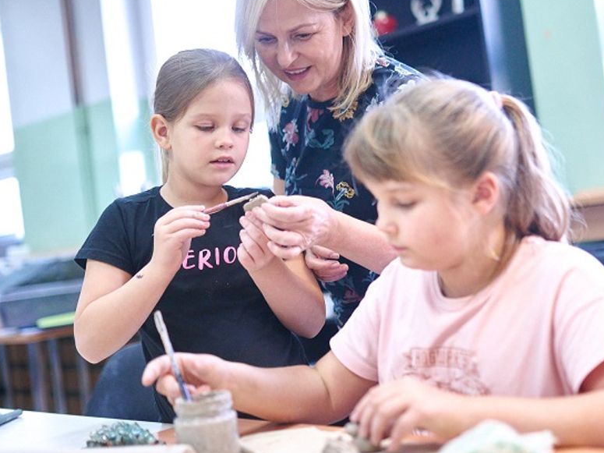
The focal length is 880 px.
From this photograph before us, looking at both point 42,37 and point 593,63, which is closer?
point 593,63

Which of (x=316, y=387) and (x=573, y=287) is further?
(x=316, y=387)

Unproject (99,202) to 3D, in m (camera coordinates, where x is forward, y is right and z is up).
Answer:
(5.32, -1.20, 0.14)

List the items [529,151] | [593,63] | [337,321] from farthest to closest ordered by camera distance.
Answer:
1. [593,63]
2. [337,321]
3. [529,151]

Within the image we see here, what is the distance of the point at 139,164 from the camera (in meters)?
5.20

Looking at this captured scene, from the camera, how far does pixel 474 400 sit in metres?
0.94

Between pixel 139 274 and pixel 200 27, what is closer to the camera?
pixel 139 274

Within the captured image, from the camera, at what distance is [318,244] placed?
154cm

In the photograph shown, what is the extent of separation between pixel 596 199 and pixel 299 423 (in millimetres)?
1796

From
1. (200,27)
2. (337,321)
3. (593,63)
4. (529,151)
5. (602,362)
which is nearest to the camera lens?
(602,362)

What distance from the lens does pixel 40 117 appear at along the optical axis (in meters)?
5.58

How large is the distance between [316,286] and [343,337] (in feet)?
1.13

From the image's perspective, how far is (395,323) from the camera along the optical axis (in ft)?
4.03

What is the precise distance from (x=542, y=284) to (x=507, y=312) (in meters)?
0.06

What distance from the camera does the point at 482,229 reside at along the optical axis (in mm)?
1112

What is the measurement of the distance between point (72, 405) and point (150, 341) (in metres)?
3.51

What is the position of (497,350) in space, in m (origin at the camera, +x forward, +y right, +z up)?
(1.07, 0.24, -0.15)

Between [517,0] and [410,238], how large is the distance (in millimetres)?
2502

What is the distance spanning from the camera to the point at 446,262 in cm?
108

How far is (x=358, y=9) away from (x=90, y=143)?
391cm

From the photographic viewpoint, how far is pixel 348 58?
67.7 inches

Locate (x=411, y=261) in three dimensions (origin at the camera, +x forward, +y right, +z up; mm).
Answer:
(1081, 135, -43)

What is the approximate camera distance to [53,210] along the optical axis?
218 inches
